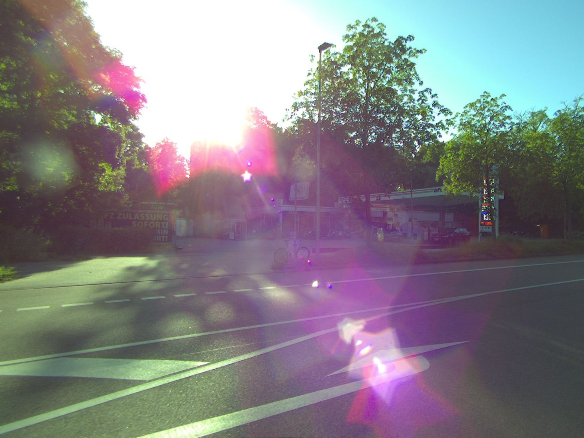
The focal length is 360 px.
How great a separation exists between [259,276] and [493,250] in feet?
51.9

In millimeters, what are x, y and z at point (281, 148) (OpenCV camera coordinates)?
(-1785, -11528, 61338)

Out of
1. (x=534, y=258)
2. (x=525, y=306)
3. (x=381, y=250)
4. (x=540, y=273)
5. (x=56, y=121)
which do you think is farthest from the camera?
(x=56, y=121)

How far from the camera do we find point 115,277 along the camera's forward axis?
33.7 ft

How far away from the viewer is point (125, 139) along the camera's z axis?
20.7m

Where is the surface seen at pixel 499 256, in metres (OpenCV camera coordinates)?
(10.93, 1.93, 19.16)

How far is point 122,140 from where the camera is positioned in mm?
20702

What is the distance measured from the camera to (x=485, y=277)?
10665 mm

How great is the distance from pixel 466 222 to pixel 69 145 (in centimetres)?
7977

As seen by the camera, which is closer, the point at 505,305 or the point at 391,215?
the point at 505,305

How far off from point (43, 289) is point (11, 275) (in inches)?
114

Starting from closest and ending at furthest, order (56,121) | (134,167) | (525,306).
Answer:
(525,306), (56,121), (134,167)

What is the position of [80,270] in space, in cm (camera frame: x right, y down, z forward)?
(-681, 159, 1145)

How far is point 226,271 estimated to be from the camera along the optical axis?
39.4 feet

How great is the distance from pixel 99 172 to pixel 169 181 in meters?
34.1

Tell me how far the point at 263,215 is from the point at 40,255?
116ft

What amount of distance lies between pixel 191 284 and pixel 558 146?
31.7 m

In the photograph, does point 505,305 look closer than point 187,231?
Yes

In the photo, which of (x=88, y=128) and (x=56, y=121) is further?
(x=56, y=121)

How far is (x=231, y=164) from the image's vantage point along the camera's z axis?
6391 cm

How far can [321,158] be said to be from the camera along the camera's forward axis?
16841mm

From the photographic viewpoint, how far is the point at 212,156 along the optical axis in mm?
55668

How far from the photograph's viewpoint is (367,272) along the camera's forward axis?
1179 centimetres
